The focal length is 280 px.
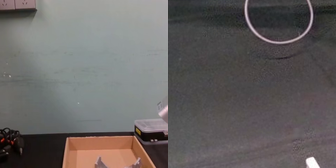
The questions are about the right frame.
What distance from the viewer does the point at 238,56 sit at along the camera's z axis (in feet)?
1.21

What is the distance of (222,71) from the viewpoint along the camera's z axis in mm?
347

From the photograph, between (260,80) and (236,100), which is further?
(260,80)

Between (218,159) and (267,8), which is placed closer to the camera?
(218,159)

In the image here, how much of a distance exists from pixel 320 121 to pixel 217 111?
10.7 cm

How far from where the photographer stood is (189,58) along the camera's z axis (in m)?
0.37

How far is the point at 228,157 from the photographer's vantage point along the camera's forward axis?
25.2 cm

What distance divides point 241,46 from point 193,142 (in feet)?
0.54

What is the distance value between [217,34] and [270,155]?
8.58 inches

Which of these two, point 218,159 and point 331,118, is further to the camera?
point 331,118

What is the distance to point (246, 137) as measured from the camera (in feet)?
0.88

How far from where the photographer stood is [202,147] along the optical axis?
26.3 cm

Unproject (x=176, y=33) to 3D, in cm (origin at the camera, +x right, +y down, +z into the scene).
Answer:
(-10.2, -6.8, 41.4)

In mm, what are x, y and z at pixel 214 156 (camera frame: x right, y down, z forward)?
(-34, 66, 254)

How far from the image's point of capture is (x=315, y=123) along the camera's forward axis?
27.7 cm

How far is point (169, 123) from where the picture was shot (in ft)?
0.94

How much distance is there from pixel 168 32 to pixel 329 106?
0.25 meters

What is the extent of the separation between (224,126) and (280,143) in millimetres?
60

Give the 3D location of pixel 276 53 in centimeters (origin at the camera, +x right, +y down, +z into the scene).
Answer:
(3.3, -4.0, 37.2)

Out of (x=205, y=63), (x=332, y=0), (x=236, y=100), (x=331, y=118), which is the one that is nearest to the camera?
(x=331, y=118)

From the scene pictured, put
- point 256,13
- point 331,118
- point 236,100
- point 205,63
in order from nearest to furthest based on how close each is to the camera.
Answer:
1. point 331,118
2. point 236,100
3. point 205,63
4. point 256,13

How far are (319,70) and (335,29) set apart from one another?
0.348 ft

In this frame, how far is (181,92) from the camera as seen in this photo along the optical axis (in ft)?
1.05
